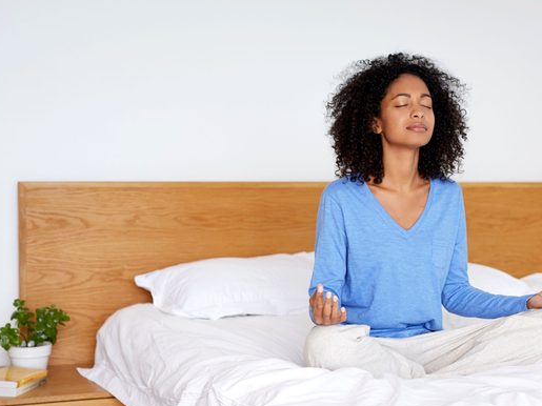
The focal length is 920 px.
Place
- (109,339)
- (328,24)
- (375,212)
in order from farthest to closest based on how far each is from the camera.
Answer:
(328,24) > (109,339) > (375,212)

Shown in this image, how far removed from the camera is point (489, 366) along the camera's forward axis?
1.93 metres

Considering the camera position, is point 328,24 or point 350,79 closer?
point 350,79

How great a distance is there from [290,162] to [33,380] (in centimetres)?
121

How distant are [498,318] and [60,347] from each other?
1.44 metres

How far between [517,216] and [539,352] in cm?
167

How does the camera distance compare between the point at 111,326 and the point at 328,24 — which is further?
the point at 328,24

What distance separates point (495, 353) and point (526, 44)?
6.73 feet

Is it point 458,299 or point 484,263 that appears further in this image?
point 484,263

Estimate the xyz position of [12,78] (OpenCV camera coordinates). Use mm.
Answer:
(-817, -394, 2917)

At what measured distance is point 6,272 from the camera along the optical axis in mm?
2912

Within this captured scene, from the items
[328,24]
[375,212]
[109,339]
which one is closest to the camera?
[375,212]

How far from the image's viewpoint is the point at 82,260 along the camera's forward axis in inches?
116

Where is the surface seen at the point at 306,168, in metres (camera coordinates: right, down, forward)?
(0.13, -0.12, 3.32)

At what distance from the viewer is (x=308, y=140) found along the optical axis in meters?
3.33

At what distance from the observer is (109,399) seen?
254 centimetres

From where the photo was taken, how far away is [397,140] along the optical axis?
223 cm

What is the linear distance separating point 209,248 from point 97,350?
51 centimetres

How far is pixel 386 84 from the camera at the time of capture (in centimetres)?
229

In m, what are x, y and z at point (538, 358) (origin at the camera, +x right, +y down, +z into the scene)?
(0.57, 0.33, 1.97)

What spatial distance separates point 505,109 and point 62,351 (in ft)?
6.35

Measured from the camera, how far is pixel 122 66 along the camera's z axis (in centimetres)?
305

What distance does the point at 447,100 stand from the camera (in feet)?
7.85
